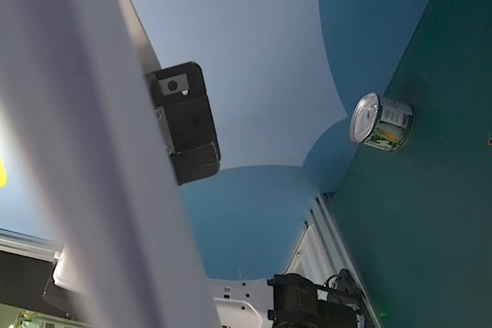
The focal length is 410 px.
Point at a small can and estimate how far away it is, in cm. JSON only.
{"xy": [382, 117], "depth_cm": 60.1}
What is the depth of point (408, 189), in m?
0.591
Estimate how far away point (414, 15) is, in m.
0.672
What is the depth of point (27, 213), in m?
0.909
